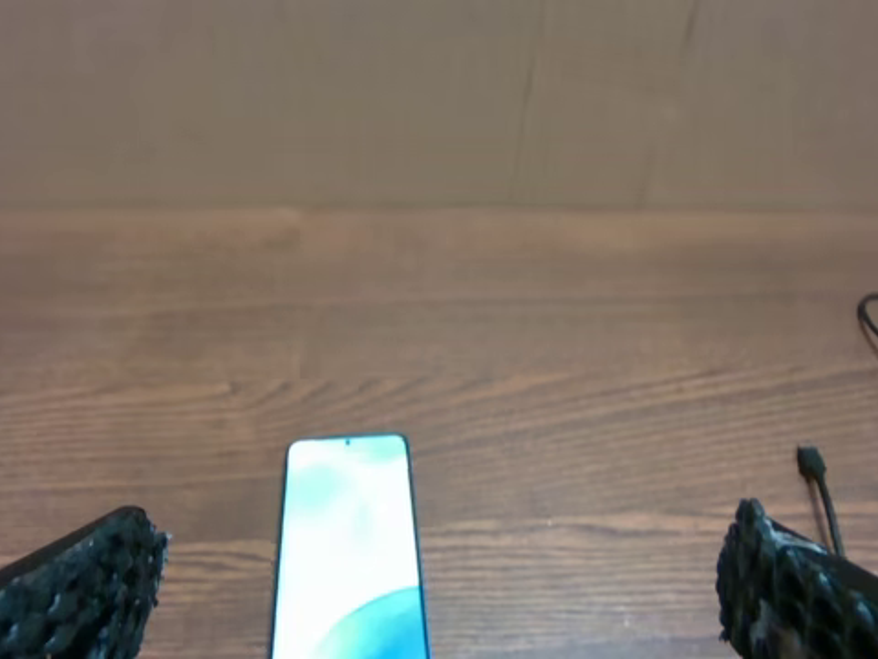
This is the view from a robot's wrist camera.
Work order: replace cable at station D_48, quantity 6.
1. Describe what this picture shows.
A wooden surface is seen from above with a lit-up phone, parts of a thin black cable, and two dark textured gripper fingers at the lower corners.
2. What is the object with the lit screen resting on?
It is resting on a brown wooden surface.
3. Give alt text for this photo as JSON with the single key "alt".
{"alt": "Phone with a glowing white and blue screen on a wood-grain surface, between two dark gripper fingers"}
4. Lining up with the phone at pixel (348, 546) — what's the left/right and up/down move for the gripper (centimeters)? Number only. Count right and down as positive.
[-5.3, 17.1]
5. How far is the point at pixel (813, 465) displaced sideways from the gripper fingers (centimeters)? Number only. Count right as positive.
23.6
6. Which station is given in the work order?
The station given is D_48.
